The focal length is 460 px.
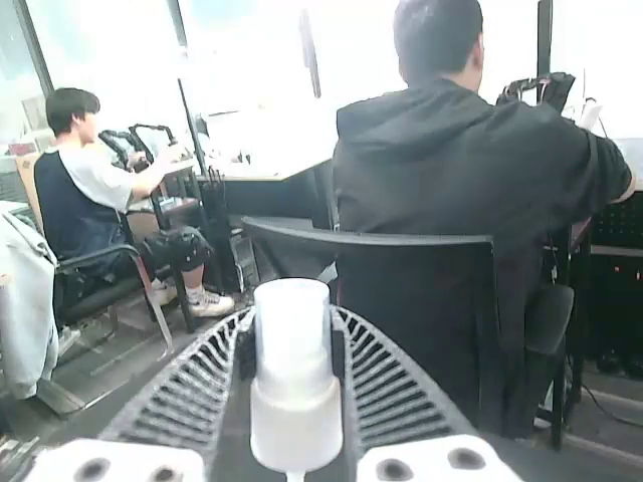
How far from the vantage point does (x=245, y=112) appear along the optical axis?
2.629m

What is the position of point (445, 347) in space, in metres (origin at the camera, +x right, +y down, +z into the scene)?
(0.206, 0.173, 0.717)

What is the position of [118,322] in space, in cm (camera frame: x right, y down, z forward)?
(-98.5, 42.8, 229.8)

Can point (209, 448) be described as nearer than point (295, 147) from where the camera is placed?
Yes

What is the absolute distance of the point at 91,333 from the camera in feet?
7.385

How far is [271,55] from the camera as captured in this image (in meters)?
2.522

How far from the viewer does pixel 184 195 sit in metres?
2.277

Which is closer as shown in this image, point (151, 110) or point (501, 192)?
point (501, 192)

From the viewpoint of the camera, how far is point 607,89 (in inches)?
59.05

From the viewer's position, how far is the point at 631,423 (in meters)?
1.268

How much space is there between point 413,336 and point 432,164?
281 millimetres

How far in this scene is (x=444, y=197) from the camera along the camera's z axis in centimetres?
73.3

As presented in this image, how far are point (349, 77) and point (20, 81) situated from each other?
5.908 feet

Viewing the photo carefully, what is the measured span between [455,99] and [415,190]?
166mm

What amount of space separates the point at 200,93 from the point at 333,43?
94.1cm

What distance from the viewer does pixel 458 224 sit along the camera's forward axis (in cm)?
73.4

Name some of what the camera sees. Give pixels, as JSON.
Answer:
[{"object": "windows", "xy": [242, 60]}]

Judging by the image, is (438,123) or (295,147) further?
(295,147)
